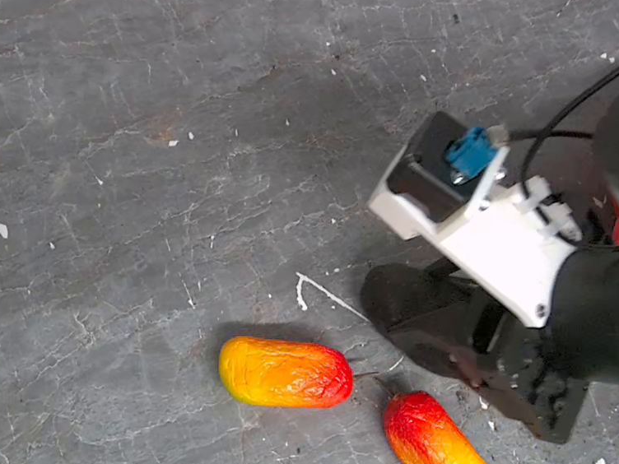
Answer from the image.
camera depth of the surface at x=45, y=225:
35.5 cm
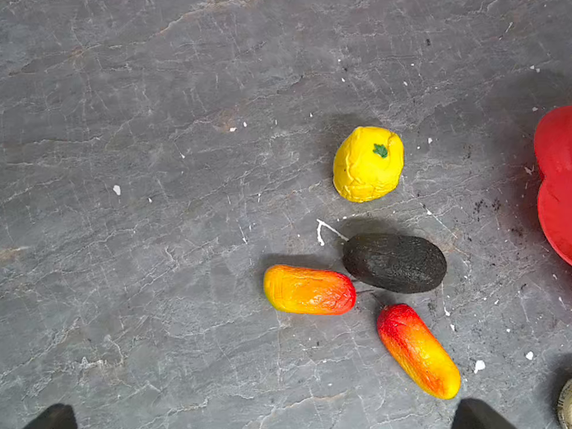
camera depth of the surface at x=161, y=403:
33.5 cm
